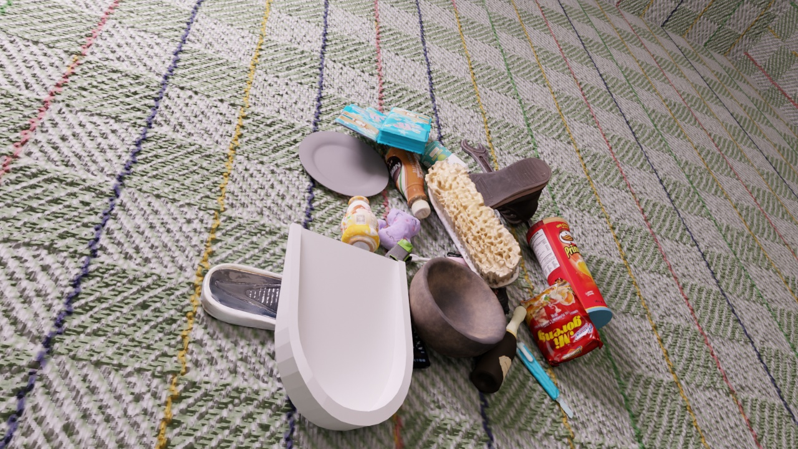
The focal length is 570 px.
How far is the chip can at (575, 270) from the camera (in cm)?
106.9
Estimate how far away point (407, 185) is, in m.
1.056
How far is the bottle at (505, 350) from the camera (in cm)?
90.9
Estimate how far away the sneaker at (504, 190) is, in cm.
113.3
